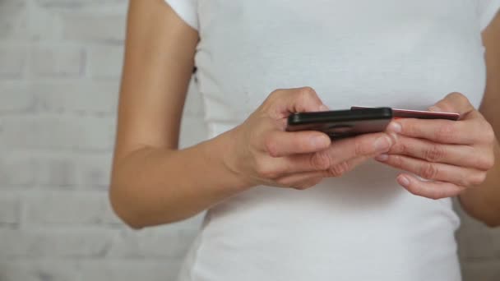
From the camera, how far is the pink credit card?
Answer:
612 mm
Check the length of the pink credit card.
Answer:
82 mm
